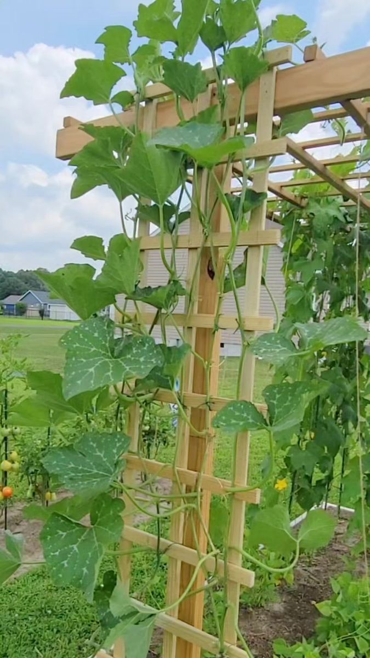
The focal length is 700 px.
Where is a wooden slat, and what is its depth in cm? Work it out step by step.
Position in the image: (215, 239)
Edges: (140, 243), (280, 237)
Apparent size = √((280 - 140)² + (243 - 237)²) = 140 px
Real size ≈ 45.7 cm
Depth = focal length · real size / apparent size = 700 · 45.7 / 140 = 228.5 cm
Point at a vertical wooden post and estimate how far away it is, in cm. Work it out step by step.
Position in the image: (248, 361)
Edges: (228, 641), (268, 72)
Apparent size = √((268 - 228)² + (641 - 72)²) = 570 px
Real size ≈ 181.2 cm
Depth = focal length · real size / apparent size = 700 · 181.2 / 570 = 222.5 cm
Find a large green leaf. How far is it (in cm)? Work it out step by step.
Position in the image: (81, 543)
Edges: (55, 582), (115, 499)
Apparent size = √((115 - 55)² + (582 - 499)²) = 102 px
Real size ≈ 29.2 cm
Depth = focal length · real size / apparent size = 700 · 29.2 / 102 = 200.4 cm
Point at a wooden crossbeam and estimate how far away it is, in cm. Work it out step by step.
Position in the image: (209, 322)
Edges: (132, 318), (273, 324)
Apparent size = √((273 - 132)² + (324 - 318)²) = 141 px
Real size ≈ 46.7 cm
Depth = focal length · real size / apparent size = 700 · 46.7 / 141 = 231.8 cm
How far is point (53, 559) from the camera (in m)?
1.937
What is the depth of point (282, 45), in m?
2.212
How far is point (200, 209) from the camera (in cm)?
226.1
